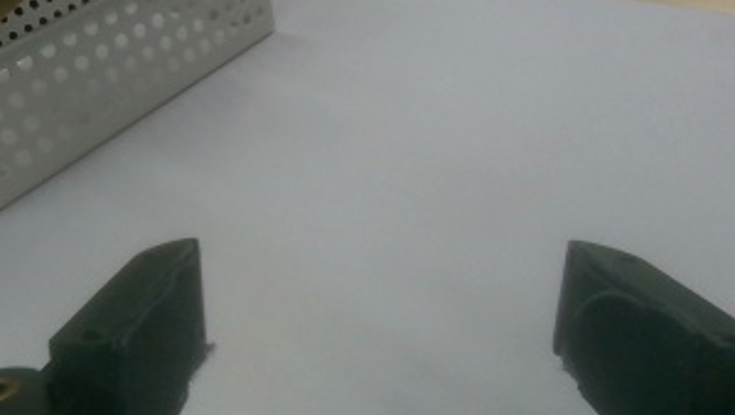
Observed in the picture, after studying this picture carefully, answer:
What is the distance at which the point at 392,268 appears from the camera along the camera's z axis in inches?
9.72

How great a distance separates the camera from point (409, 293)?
23.6cm

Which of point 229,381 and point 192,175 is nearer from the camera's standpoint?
point 229,381

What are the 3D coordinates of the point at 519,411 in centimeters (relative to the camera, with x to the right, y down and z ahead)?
(5.4, 7.3, 19.2)

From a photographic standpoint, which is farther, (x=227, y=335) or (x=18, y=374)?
(x=227, y=335)

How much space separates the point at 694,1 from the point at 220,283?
414mm

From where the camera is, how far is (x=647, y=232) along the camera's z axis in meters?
0.249

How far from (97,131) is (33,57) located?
60 mm

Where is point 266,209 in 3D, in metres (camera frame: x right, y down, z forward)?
(-0.054, 0.002, 0.285)

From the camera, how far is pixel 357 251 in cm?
25.6

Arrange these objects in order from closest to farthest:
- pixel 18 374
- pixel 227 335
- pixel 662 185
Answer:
pixel 18 374 → pixel 227 335 → pixel 662 185

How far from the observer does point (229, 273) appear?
0.254 metres

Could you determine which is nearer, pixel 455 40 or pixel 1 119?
pixel 1 119

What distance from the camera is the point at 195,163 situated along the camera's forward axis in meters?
0.322

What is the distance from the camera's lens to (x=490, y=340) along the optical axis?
0.215 m

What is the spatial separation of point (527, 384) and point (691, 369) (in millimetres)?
144

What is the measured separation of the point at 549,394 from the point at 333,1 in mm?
385

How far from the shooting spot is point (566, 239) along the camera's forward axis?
250 mm

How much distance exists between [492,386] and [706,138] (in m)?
0.189

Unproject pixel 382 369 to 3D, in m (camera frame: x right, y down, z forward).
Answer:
(0.006, 0.064, 0.209)

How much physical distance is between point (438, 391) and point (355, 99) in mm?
211

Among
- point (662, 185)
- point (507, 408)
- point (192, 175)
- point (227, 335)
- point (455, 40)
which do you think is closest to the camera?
point (507, 408)

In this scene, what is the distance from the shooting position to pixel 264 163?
1.033 ft
